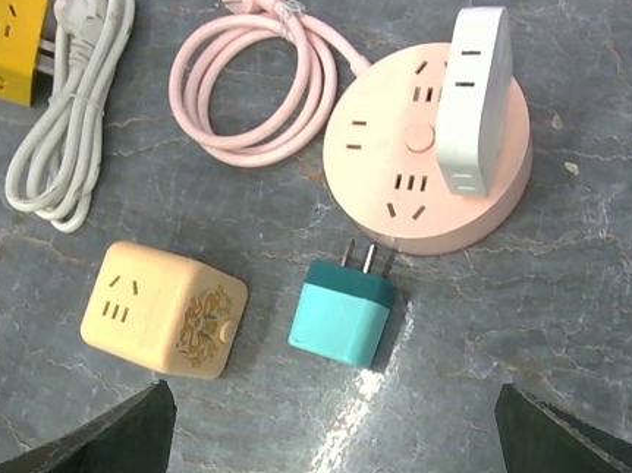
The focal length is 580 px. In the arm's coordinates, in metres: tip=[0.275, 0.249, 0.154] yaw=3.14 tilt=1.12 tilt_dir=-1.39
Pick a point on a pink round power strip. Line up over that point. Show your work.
Pink round power strip: pixel (380, 155)
Where the gripper would land: (437, 424)
Offset right in the picture: about -0.016 m
Offset up in the picture: about 0.129 m
Picture right, in the arm's axes = (cos(yaw), sin(yaw)) = (cos(3.14), sin(3.14)) = (-1.000, 0.002)
Picture up, in the arm's axes = (-sin(yaw), cos(yaw)) = (-0.002, -1.000)
Move = offset right * picture right + offset up * picture up = -0.016 * (-1.000, 0.002) + 0.129 * (-0.002, -1.000) = (0.016, -0.129) m
Target = tip + move = (0.275, 0.249) + (0.016, -0.129) = (0.291, 0.120) m
Distance to move = sqrt(0.016^2 + (-0.129)^2) = 0.130 m
Lined up before the move (within 0.02 m)? 0.130 >= 0.02, so no
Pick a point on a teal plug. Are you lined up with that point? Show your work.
Teal plug: pixel (343, 306)
Where the gripper would land: (437, 424)
Offset right in the picture: about -0.037 m
Offset up in the picture: about 0.056 m
Picture right, in the arm's axes = (cos(yaw), sin(yaw)) = (cos(3.14), sin(3.14)) = (-1.000, 0.002)
Picture up, in the arm's axes = (-sin(yaw), cos(yaw)) = (-0.002, -1.000)
Move = offset right * picture right + offset up * picture up = -0.037 * (-1.000, 0.002) + 0.056 * (-0.002, -1.000) = (0.037, -0.056) m
Target = tip + move = (0.275, 0.249) + (0.037, -0.056) = (0.312, 0.193) m
Distance to move = sqrt(0.037^2 + (-0.056)^2) = 0.067 m
Lined up (within 0.02 m)? 0.067 >= 0.02, so no
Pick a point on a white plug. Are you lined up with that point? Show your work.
White plug: pixel (474, 100)
Where the gripper would land: (437, 424)
Offset right in the picture: about 0.036 m
Offset up in the picture: about 0.112 m
Picture right, in the arm's axes = (cos(yaw), sin(yaw)) = (cos(3.14), sin(3.14)) = (-1.000, 0.002)
Picture up, in the arm's axes = (-sin(yaw), cos(yaw)) = (-0.002, -1.000)
Move = offset right * picture right + offset up * picture up = 0.036 * (-1.000, 0.002) + 0.112 * (-0.002, -1.000) = (-0.036, -0.112) m
Target = tip + move = (0.275, 0.249) + (-0.036, -0.112) = (0.239, 0.137) m
Distance to move = sqrt((-0.036)^2 + (-0.112)^2) = 0.118 m
Lined up (within 0.02 m)? 0.118 >= 0.02, so no
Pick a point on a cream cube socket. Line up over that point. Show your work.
Cream cube socket: pixel (164, 312)
Where the gripper would land: (437, 424)
Offset right in the picture: about -0.117 m
Offset up in the picture: about 0.053 m
Picture right, in the arm's axes = (cos(yaw), sin(yaw)) = (cos(3.14), sin(3.14)) = (-1.000, 0.002)
Picture up, in the arm's axes = (-sin(yaw), cos(yaw)) = (-0.002, -1.000)
Move = offset right * picture right + offset up * picture up = -0.117 * (-1.000, 0.002) + 0.053 * (-0.002, -1.000) = (0.117, -0.053) m
Target = tip + move = (0.275, 0.249) + (0.117, -0.053) = (0.392, 0.196) m
Distance to move = sqrt(0.117^2 + (-0.053)^2) = 0.128 m
Lined up before the move (within 0.02 m)? 0.128 >= 0.02, so no
